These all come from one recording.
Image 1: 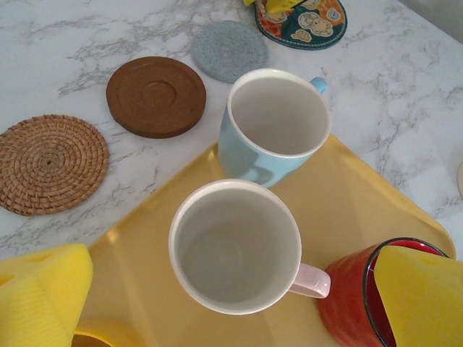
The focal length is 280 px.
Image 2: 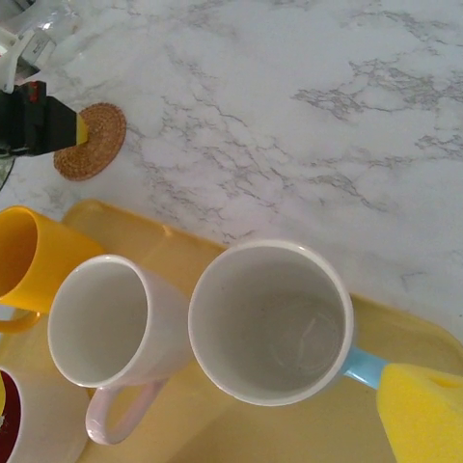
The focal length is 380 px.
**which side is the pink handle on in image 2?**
Left.

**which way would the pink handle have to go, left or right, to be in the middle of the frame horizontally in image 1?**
Left.

